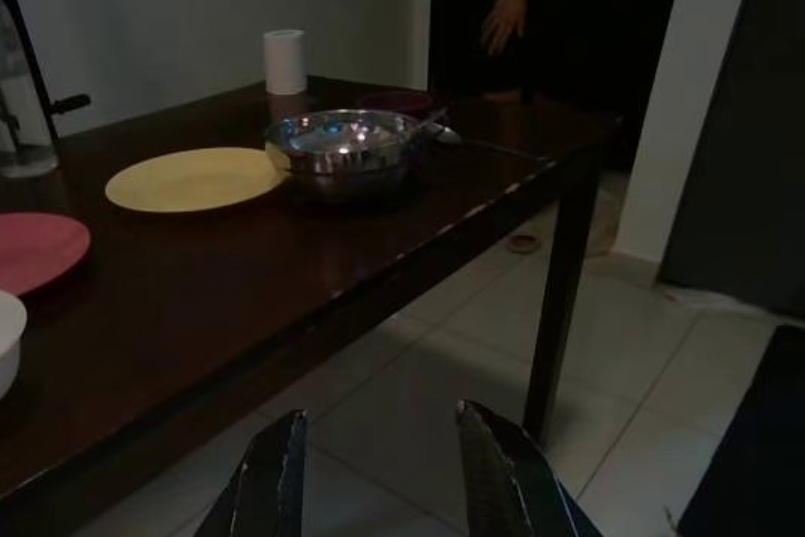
Which is farther away in this picture, the red plate @ (17, 251) or the paper roll @ (284, 45)?
Answer:
The paper roll.
Width across the paper roll @ (284, 45), please. Roughly is fine. Don't use digits.
Answer:
Seven centimetres.
What is the Euclidean distance between the red plate @ (17, 251) and the paper roll @ (284, 45)? Roughly is fine. Don't use digits.
Answer:
Sixty-four centimetres.
